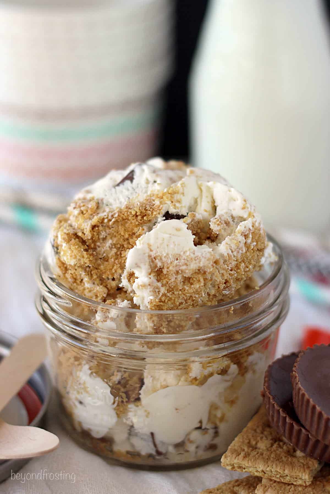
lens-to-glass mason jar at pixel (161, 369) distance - 24.7 cm
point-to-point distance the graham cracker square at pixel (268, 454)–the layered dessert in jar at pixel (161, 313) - 5.5 cm
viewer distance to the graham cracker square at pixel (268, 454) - 24.2 cm
